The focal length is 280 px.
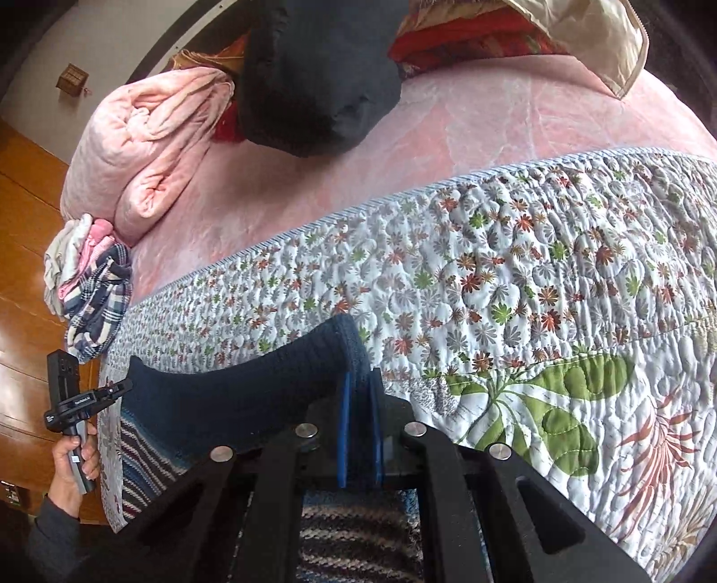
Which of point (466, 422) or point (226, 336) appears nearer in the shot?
point (466, 422)

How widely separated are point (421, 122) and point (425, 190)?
105 millimetres

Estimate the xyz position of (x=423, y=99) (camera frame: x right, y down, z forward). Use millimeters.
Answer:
(76, -237, 247)

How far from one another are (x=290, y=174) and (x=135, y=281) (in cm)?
53.2

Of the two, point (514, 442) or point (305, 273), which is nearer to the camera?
point (514, 442)

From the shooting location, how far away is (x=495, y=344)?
14.4 cm

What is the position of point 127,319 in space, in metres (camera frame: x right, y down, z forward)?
(-0.531, 0.035, 0.474)

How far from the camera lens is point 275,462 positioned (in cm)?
6.4

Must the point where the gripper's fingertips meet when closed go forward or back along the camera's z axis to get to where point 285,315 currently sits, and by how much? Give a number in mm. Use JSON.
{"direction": "forward", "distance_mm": 101}

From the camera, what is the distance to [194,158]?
546mm

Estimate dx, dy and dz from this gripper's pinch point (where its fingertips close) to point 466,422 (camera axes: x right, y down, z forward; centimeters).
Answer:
(6.0, 2.9, 0.8)

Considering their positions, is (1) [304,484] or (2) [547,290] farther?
(2) [547,290]

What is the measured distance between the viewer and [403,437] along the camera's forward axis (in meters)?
0.077

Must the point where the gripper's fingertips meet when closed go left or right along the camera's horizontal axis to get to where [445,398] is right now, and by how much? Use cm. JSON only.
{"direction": "right", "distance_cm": 5.0}

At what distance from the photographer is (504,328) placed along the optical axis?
144mm

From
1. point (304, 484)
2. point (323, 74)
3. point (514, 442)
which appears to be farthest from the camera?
point (323, 74)

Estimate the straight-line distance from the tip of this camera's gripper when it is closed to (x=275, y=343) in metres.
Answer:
0.119

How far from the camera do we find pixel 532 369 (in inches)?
5.12

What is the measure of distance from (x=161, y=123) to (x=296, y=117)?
50.9cm

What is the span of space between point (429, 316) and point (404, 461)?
0.367ft

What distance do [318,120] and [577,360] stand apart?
0.269 meters

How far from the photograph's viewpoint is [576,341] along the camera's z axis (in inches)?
4.72

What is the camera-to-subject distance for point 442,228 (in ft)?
0.605

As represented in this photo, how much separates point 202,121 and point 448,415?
0.819m

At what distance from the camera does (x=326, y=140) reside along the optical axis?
0.738 feet

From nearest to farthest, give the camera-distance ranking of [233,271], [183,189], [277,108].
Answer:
[277,108] → [233,271] → [183,189]

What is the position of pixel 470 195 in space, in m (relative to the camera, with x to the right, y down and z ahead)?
(0.083, -0.080, 0.180)
